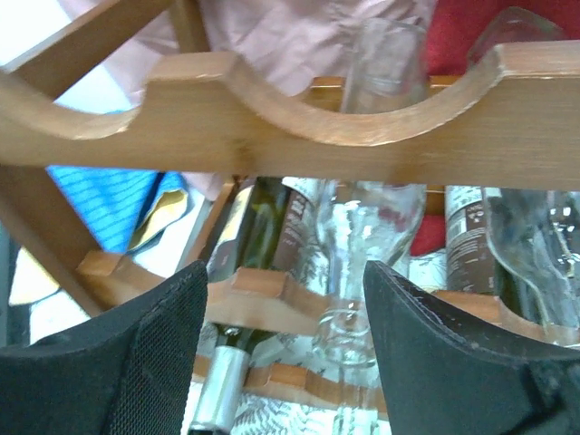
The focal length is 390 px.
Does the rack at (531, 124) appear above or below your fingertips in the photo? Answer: above
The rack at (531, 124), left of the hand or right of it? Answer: right
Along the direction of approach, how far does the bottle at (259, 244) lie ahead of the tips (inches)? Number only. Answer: 4.3
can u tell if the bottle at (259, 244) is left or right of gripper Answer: left
